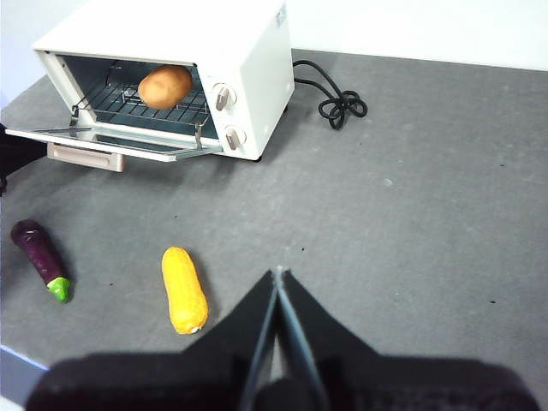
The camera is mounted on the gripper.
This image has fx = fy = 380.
Q1. So how far is the table at pixel column 428, row 215 from the eggplant at pixel column 38, row 258 in cm?
A1. 57.2 cm.

Q2. Range to the table at pixel column 428, row 215 in cm?
A2. 57.8 cm.

Q3. Which is the more distant of the spot at pixel column 536, row 123 and the eggplant at pixel column 38, row 258?
A3. The spot at pixel column 536, row 123.

Q4. What's the depth to the spot at pixel column 435, row 167 in cm?
A4. 63.8 cm.

Q5. Quick one: depth of the spot at pixel column 384, row 381 in cm?
A5. 5.4 cm.

